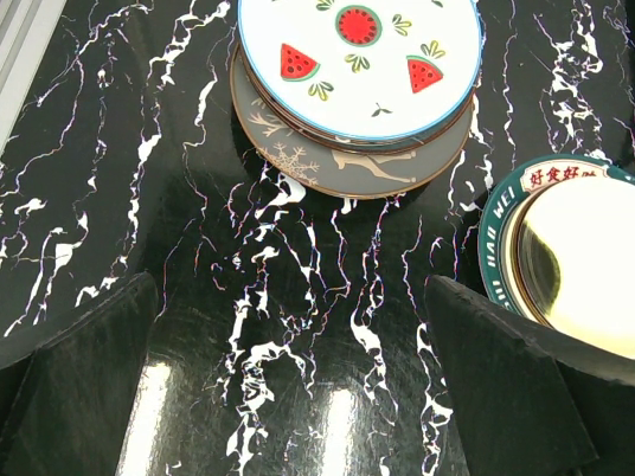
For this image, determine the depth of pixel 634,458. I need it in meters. Around 0.063m.
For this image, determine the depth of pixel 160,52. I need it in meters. Around 0.412m.
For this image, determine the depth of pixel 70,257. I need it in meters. Around 0.348m.
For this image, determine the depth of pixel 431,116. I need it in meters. Around 0.373m.
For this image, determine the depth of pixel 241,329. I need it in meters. Around 0.354m.
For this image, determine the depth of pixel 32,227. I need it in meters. Around 0.350m.
